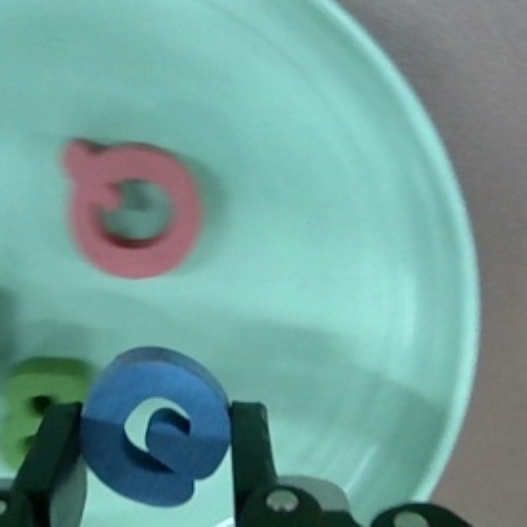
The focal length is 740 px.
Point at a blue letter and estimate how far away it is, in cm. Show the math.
Location: (156, 428)
Opposite edges: (117, 491), (195, 361)
Size in the image = sqrt((195 - 117)**2 + (491 - 361)**2) = 152 px
Actual size ~ 3.1 cm
Depth = focal length * actual size / size in the image = 740 * 3.1 / 152 = 15.1 cm
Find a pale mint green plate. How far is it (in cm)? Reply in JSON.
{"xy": [315, 92], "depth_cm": 17.1}
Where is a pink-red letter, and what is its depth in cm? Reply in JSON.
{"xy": [137, 209], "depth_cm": 18.3}
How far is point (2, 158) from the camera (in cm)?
18.1
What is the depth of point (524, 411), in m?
0.194
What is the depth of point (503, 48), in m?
0.175
